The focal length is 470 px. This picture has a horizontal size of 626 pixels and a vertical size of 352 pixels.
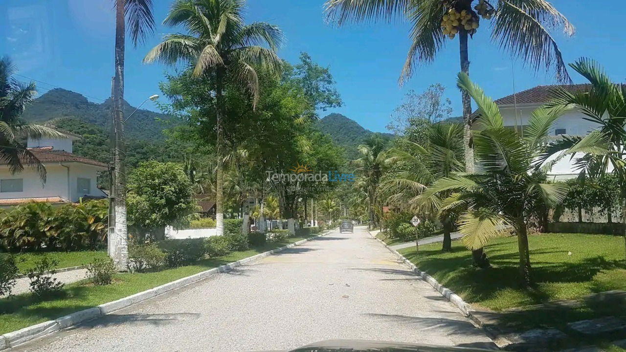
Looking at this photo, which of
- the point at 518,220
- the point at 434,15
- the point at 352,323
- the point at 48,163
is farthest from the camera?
the point at 48,163

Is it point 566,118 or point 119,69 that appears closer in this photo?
point 119,69

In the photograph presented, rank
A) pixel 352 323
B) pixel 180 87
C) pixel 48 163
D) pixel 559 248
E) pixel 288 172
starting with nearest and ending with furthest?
pixel 352 323
pixel 559 248
pixel 180 87
pixel 48 163
pixel 288 172

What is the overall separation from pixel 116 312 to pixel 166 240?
8.64m

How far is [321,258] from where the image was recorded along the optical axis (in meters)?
23.0

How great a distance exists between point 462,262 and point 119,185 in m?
11.0

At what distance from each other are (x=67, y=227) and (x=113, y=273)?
1213 centimetres

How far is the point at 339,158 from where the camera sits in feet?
154

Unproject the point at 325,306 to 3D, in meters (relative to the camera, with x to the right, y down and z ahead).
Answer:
(0.27, 2.76, 10.03)

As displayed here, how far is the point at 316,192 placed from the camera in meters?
46.5

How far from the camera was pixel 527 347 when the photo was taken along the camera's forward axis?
677 cm

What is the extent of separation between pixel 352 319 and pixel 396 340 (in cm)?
182

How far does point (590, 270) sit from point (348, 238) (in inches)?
1508

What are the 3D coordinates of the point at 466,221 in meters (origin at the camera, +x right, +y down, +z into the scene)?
(3.12, 0.93, 9.63)

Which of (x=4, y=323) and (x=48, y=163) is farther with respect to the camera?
(x=48, y=163)

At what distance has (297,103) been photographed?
1057 inches

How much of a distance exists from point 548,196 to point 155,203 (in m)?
12.6

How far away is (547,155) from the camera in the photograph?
380 inches

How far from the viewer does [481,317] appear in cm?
885

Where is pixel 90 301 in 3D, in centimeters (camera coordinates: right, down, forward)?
(-458, 260, 976)

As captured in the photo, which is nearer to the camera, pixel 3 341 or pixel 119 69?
pixel 3 341

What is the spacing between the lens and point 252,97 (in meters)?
22.4

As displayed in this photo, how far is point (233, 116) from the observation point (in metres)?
23.7
